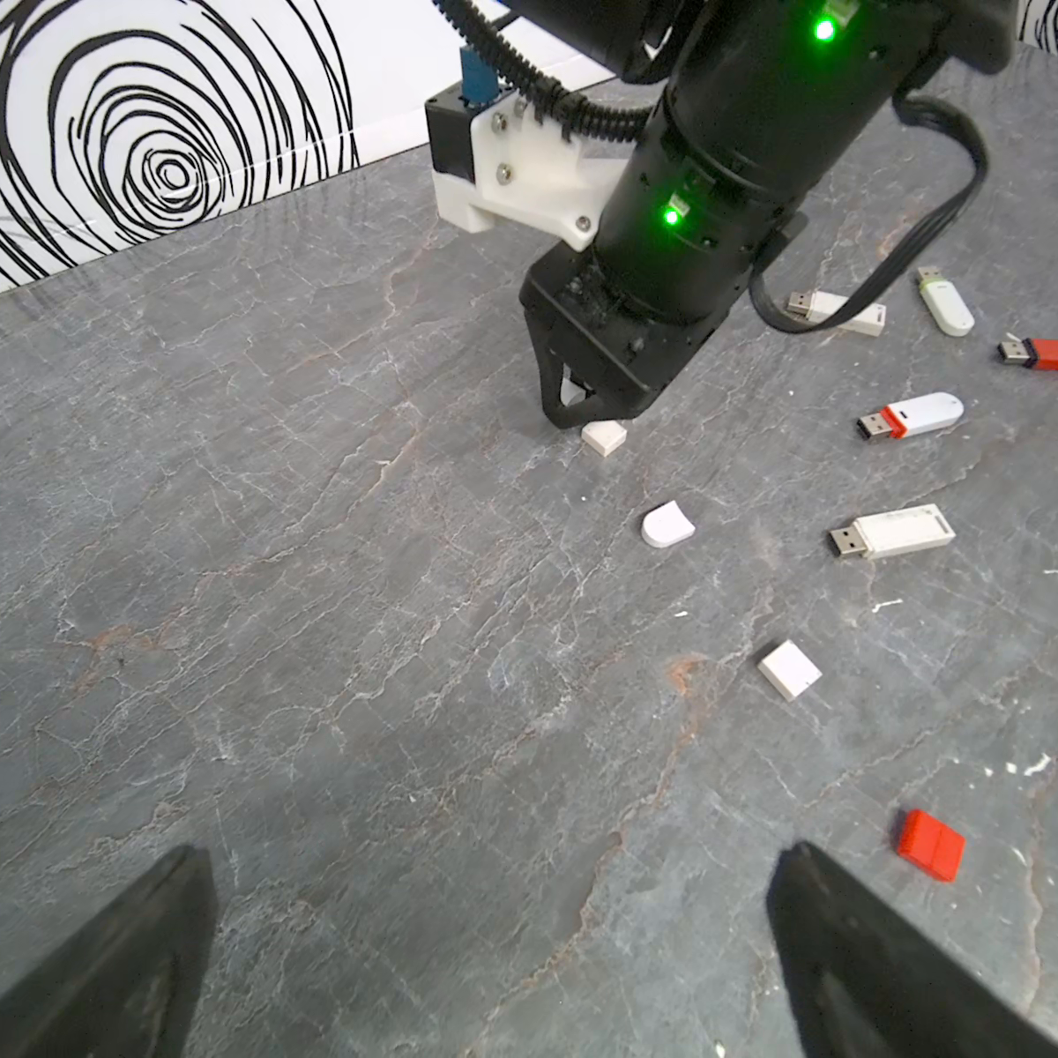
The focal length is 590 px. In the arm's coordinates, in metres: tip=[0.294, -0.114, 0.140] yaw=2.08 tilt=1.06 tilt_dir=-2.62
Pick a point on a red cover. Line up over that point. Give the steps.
Red cover: pixel (933, 844)
Spot straight below the gripper: (500, 918)
Gap right in the image ≈ 0.155 m
Gap up in the image ≈ 0.021 m
Image right, in the arm's axes = (cos(yaw), sin(yaw)) = (cos(2.08), sin(2.08)) = (-0.487, 0.873)
Image up, in the arm's axes = (-sin(yaw), cos(yaw)) = (-0.873, -0.487)
Move = gap right × image right + gap up × image up = 0.155 × (-0.487, 0.873) + 0.021 × (-0.873, -0.487) = (-0.094, 0.125) m
Target = tip + move = (0.294, -0.114) + (-0.094, 0.125) = (0.200, 0.011) m
Distance to move = √((-0.094)² + 0.125²) = 0.156 m
Lined up to begin with (within 0.02 m)? 0.156 ≥ 0.02, so no
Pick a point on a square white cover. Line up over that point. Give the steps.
Square white cover: pixel (790, 666)
Spot straight below the gripper: (500, 918)
Gap right in the image ≈ 0.121 m
Gap up in the image ≈ 0.083 m
Image right, in the arm's axes = (cos(yaw), sin(yaw)) = (cos(2.08), sin(2.08)) = (-0.487, 0.873)
Image up, in the arm's axes = (-sin(yaw), cos(yaw)) = (-0.873, -0.487)
Move = gap right × image right + gap up × image up = 0.121 × (-0.487, 0.873) + 0.083 × (-0.873, -0.487) = (-0.131, 0.065) m
Target = tip + move = (0.294, -0.114) + (-0.131, 0.065) = (0.163, -0.049) m
Distance to move = √((-0.131)² + 0.065²) = 0.146 m
Lined up to begin with (within 0.02 m)? 0.146 ≥ 0.02, so no
